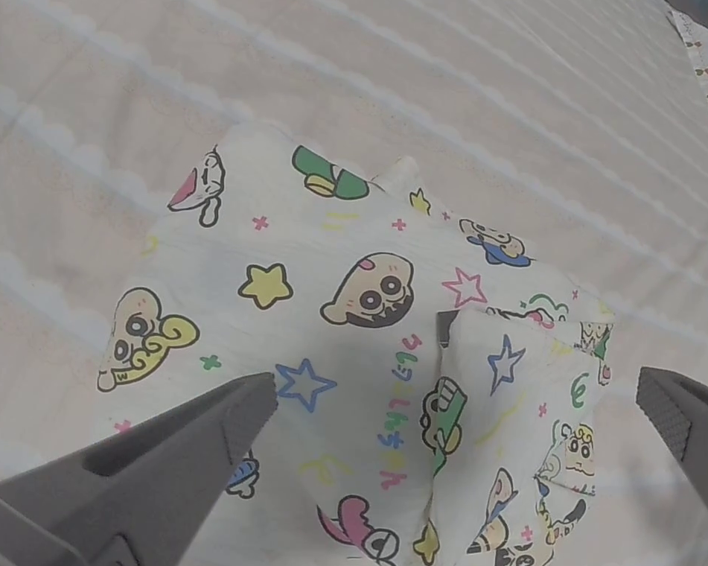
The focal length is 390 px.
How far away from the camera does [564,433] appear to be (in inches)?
7.91

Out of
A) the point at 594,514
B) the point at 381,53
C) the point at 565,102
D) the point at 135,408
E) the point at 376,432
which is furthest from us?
the point at 565,102

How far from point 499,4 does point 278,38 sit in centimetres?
30.9

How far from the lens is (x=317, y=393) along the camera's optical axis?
0.18 meters

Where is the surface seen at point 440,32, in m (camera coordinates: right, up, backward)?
(0.077, 0.248, -0.325)

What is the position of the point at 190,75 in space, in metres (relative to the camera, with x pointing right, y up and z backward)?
(-0.119, 0.134, -0.240)

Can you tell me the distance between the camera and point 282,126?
25.0cm

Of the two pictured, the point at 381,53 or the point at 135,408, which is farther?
the point at 381,53

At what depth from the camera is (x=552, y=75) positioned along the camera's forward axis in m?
0.37

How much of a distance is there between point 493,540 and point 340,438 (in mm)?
102

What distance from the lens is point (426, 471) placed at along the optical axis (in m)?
0.18

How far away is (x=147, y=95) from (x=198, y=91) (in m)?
0.03

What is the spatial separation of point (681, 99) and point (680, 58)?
222mm

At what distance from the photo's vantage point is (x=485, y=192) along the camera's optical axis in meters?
0.29

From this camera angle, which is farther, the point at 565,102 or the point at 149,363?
the point at 565,102

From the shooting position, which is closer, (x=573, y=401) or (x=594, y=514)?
(x=573, y=401)

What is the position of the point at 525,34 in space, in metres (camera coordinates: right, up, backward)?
(0.202, 0.303, -0.375)

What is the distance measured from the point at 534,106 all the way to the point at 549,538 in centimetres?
37.7

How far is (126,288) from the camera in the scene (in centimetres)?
17.0

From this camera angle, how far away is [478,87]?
0.32m

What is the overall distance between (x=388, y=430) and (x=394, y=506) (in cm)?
3.5

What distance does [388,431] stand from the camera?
18.8 centimetres

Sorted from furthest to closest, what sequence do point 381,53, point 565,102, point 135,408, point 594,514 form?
point 565,102, point 381,53, point 594,514, point 135,408
